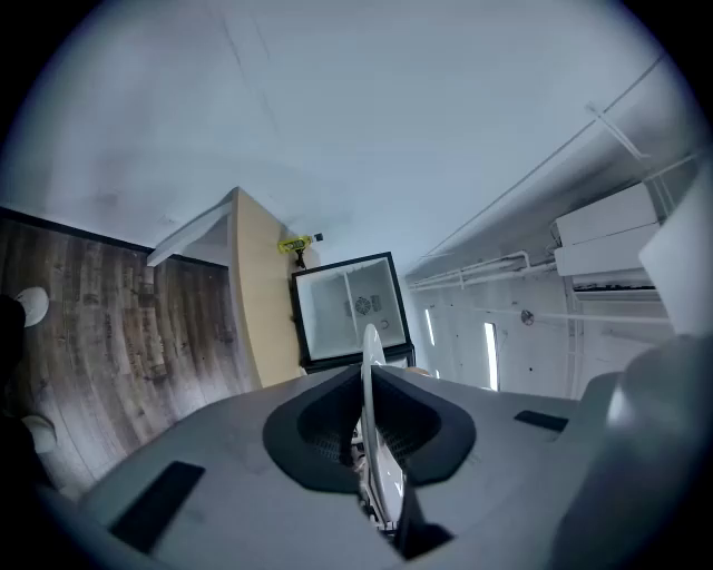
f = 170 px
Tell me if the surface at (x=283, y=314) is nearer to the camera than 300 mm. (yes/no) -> No.
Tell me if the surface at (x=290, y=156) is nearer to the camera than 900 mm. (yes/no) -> Yes.
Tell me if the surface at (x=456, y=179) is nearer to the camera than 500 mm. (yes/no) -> No.
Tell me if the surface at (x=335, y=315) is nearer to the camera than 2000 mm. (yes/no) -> Yes.
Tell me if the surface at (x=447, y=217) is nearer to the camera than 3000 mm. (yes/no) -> Yes.
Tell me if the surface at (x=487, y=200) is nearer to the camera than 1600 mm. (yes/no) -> Yes.
